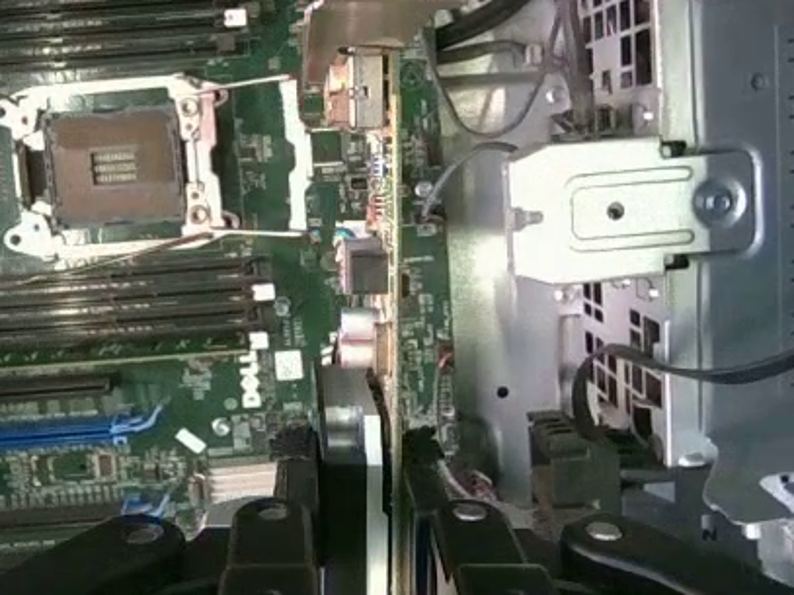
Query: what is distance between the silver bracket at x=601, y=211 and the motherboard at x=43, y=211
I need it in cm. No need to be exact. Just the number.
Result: 23
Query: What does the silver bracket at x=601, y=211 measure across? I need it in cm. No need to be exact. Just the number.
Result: 5
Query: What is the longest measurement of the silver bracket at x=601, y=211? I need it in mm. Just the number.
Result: 86
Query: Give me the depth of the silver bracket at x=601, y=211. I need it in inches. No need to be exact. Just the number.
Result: 10
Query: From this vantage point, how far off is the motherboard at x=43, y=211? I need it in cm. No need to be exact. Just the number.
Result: 34
